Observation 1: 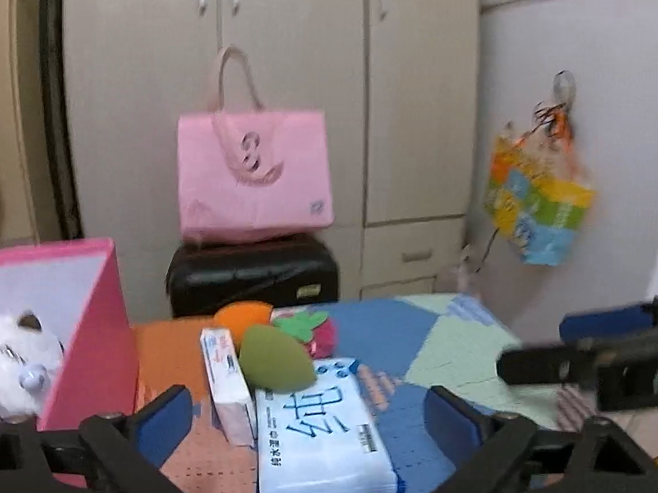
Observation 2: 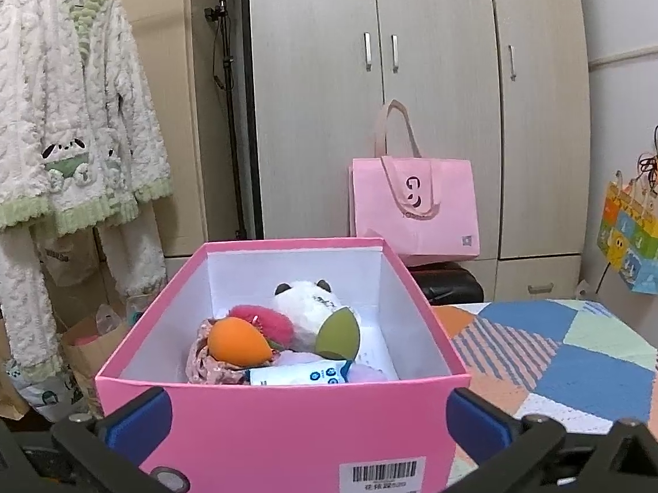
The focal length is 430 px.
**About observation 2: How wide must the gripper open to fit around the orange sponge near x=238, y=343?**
38 mm

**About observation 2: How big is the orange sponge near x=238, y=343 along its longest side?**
56 mm

